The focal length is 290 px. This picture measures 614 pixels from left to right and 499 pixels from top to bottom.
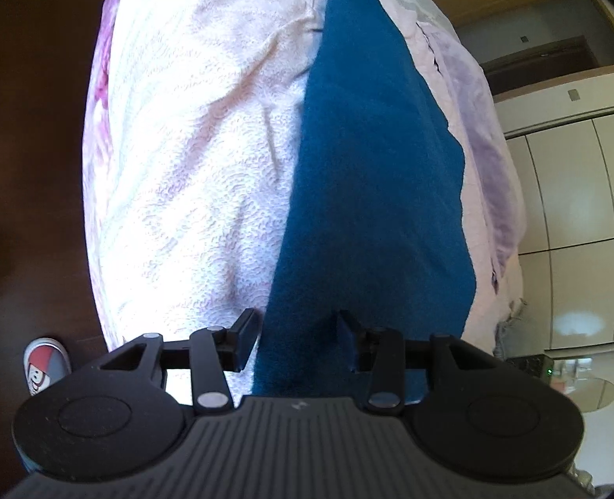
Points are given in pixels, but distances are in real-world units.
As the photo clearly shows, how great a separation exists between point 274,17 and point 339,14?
9.9cm

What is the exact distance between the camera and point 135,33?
16.8 cm

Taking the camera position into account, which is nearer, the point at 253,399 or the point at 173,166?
the point at 253,399

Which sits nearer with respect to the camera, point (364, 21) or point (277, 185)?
point (277, 185)

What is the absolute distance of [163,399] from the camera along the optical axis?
0.185ft

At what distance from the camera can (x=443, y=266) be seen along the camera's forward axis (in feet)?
0.830

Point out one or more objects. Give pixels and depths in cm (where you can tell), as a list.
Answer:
- lilac pillow (496, 180): 64.3 cm
- dark floor (33, 191)
- pale pink quilted bedspread (195, 184): 15.5 cm
- folded teal knit garment (376, 199): 20.2 cm

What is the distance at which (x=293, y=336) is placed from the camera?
0.150 metres

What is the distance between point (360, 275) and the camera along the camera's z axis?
183 mm

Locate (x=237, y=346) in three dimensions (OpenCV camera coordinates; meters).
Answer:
(-0.025, 0.035, 0.099)

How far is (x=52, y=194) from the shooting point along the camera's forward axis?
1.558 ft

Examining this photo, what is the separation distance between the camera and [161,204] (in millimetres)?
150

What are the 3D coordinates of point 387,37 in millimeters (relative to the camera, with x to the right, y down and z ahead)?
(95, -246, 268)

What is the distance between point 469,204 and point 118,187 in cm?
63.2

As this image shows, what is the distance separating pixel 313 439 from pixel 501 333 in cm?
81.0

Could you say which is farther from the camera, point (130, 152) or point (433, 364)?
point (130, 152)

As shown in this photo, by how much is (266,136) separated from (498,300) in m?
0.768

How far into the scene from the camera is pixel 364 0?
0.264 meters
